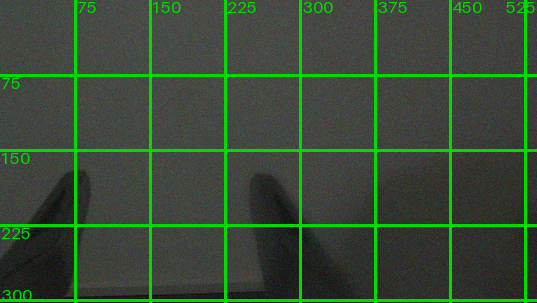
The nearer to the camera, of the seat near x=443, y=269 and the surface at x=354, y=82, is the seat near x=443, y=269.
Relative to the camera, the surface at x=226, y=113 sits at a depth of 0.60 m.
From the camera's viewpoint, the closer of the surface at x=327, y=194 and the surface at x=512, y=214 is the surface at x=512, y=214.
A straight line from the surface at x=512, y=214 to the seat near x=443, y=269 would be 0.07 m long.
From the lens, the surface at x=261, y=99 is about 0.59 m away.
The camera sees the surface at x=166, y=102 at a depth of 0.59 m.
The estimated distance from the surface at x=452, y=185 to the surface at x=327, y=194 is 0.24 m.
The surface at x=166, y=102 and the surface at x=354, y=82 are 0.26 m apart.
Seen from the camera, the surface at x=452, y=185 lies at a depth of 0.44 m.
